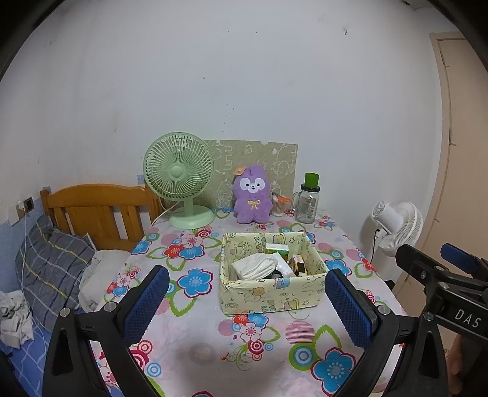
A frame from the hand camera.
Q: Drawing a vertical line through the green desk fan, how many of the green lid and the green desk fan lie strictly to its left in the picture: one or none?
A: none
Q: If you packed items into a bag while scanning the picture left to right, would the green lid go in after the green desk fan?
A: yes
